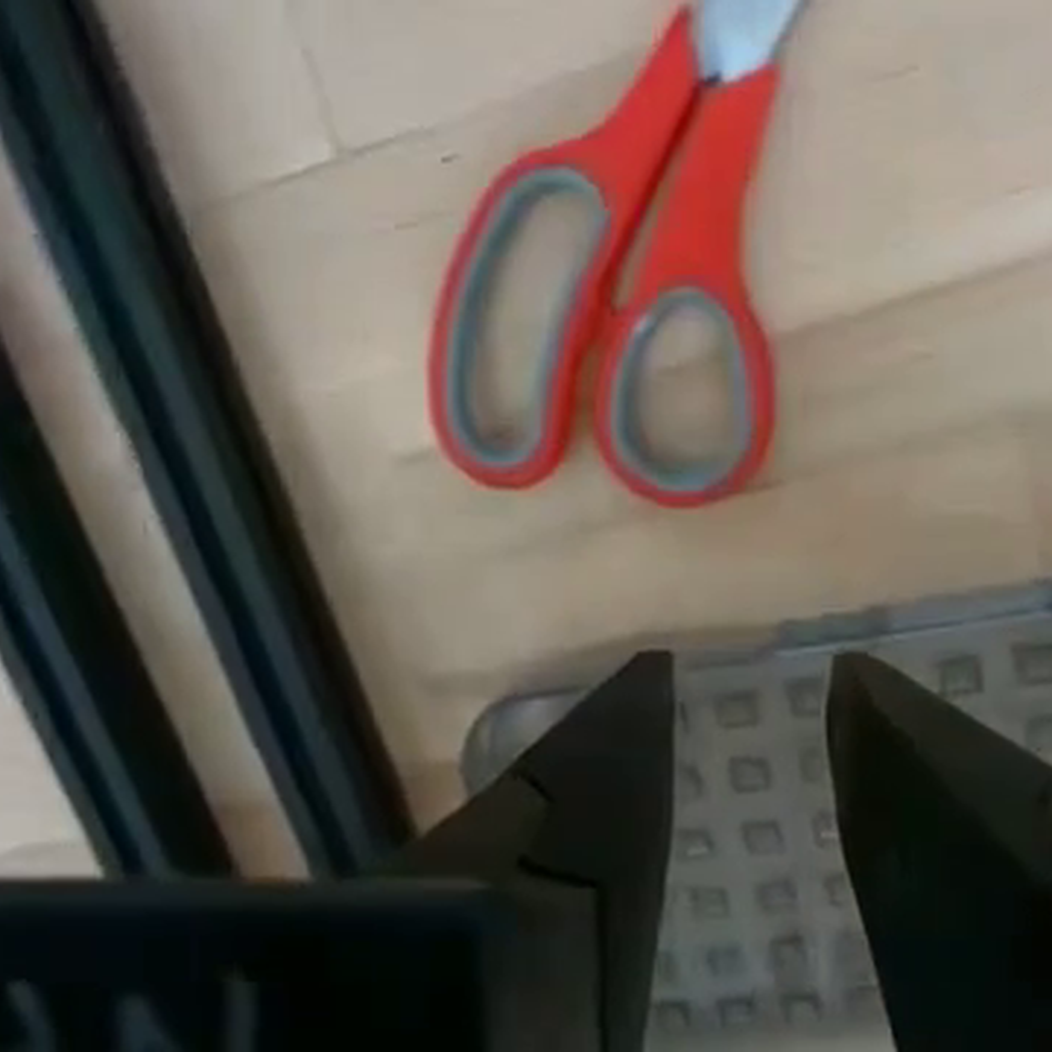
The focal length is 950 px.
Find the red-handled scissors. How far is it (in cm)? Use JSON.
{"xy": [688, 127], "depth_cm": 18.3}
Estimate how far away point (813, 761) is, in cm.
22.1
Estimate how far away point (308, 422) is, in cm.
21.4
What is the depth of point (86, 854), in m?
0.251
